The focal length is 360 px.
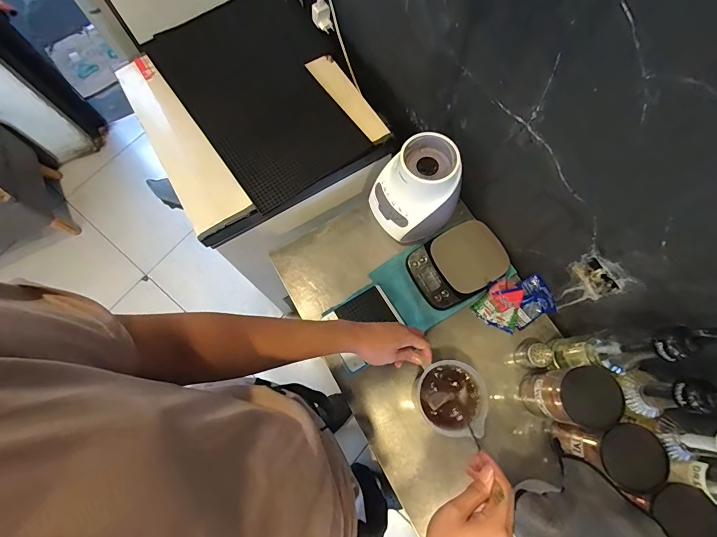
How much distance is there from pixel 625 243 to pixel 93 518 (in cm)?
62.2

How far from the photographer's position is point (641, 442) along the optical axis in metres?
0.541

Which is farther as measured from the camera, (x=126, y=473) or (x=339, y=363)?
(x=339, y=363)

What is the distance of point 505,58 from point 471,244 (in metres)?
0.357

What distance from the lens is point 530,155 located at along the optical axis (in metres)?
0.579

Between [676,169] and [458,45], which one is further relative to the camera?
[458,45]

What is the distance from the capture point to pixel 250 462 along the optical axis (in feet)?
0.968

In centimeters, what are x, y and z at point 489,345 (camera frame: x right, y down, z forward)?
(27.3, 16.0, 75.0)

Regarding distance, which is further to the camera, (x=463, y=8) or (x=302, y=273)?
(x=302, y=273)

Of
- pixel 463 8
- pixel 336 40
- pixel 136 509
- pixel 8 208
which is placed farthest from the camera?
pixel 8 208

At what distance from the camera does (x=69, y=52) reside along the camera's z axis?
6.092 feet

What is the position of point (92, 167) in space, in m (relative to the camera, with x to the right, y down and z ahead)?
(-1.302, -0.496, 1.769)

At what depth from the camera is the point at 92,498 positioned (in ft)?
0.614

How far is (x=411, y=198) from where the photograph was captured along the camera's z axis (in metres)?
0.713

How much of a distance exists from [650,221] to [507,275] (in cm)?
33.1

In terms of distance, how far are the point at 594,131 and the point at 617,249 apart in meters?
0.175

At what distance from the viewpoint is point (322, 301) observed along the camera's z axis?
81.0cm

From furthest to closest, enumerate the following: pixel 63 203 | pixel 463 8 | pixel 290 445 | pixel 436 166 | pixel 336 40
pixel 63 203
pixel 336 40
pixel 436 166
pixel 463 8
pixel 290 445

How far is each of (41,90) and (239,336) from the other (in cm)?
171.3

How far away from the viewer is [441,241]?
79.3 centimetres

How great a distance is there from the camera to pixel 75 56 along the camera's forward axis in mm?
1896

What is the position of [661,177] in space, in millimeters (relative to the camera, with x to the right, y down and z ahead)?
(342, -103, 407)

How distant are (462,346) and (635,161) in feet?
1.478
